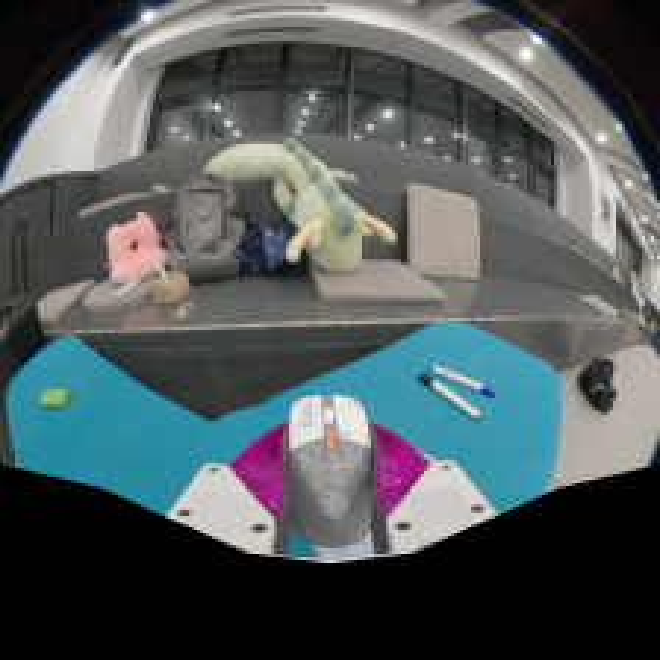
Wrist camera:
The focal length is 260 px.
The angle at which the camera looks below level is 28 degrees.
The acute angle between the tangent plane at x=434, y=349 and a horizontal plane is 0 degrees.
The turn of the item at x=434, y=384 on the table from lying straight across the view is 56 degrees.
